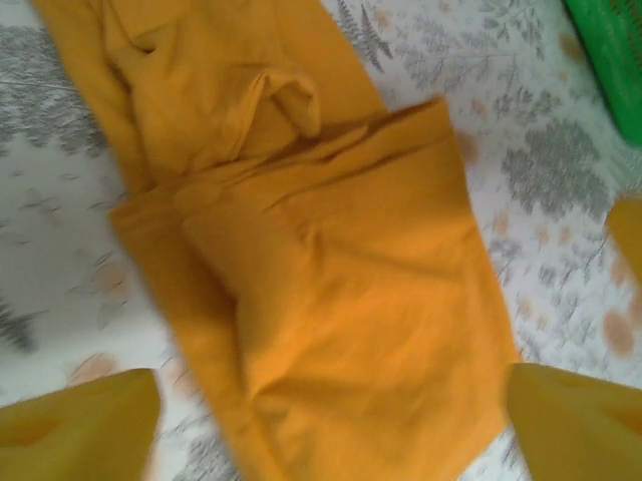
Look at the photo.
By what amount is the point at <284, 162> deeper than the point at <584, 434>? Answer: 5.1 inches
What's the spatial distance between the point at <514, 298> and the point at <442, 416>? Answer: 5.0 inches
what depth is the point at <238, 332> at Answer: 6.7 inches
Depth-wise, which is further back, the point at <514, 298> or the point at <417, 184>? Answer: the point at <514, 298>
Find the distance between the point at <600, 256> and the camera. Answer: 13.4 inches
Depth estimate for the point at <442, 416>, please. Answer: 7.6 inches
